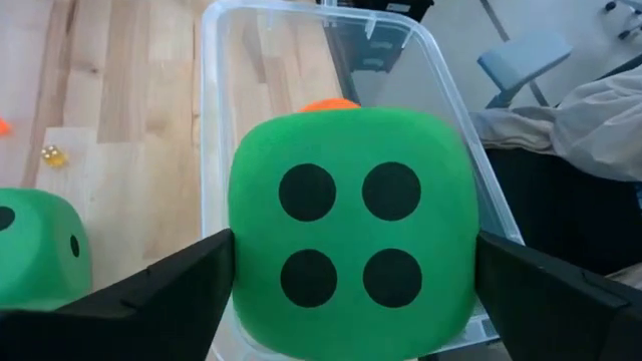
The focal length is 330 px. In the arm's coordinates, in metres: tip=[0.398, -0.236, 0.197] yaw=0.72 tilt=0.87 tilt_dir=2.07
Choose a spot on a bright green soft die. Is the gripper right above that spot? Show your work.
Bright green soft die: pixel (353, 197)
Spot straight below the gripper: (353, 239)
Offset right in the image ≈ -0.005 m
Offset up in the image ≈ 0.007 m
Image right, in the arm's axes = (cos(yaw), sin(yaw)) = (cos(0.72), sin(0.72)) = (0.752, 0.659)
Image up, in the arm's axes = (-sin(yaw), cos(yaw)) = (-0.659, 0.752)
Move = offset right × image right + offset up × image up = -0.005 × (0.752, 0.659) + 0.007 × (-0.659, 0.752) = (-0.008, 0.002) m
New position = tip + move = (0.398, -0.236) + (-0.008, 0.002) = (0.390, -0.234) m
Length of the move = √((-0.008)² + 0.002²) = 0.008 m
Lined up (within 0.02 m)? 0.008 < 0.02, so yes
